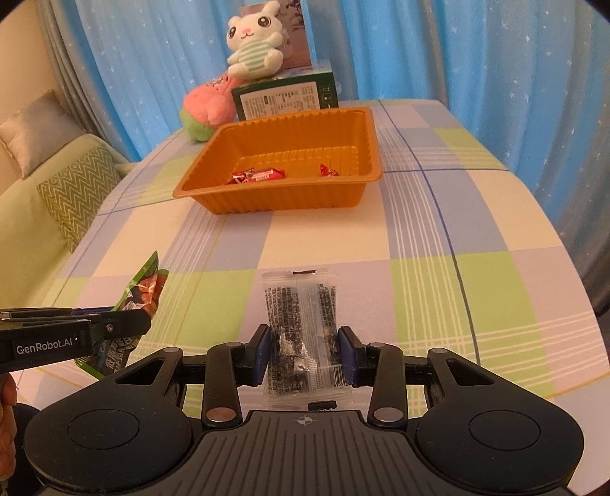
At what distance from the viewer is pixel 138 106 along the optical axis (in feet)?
3.372

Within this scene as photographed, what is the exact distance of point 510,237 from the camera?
0.281 metres

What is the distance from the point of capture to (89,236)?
1.480 ft

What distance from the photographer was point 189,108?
0.567 m

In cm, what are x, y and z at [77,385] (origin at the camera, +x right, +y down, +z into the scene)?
(-27.8, 15.0, 24.4)

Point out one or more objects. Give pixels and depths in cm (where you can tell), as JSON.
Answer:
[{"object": "white bunny plush", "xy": [253, 41], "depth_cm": 43.2}, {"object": "green box", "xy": [284, 98], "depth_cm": 48.7}, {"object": "pink-and-green plush", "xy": [206, 108], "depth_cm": 55.1}, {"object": "clear snack sachet", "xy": [299, 332]}, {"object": "orange plastic tray", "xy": [214, 179], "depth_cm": 42.4}]

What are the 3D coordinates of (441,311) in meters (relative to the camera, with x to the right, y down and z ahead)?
(0.128, 0.044, 0.243)

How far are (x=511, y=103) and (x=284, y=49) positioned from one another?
2.040 feet

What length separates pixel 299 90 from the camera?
1.555ft

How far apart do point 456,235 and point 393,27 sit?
0.697 metres

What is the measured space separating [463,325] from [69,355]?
28.8 centimetres

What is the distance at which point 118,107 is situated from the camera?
1.039m

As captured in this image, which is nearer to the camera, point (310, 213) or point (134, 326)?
point (134, 326)

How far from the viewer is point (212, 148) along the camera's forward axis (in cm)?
43.1

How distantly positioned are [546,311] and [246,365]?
0.290m

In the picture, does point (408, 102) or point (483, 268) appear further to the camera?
point (408, 102)

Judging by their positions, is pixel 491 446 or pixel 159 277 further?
pixel 159 277

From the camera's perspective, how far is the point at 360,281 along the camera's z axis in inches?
11.17
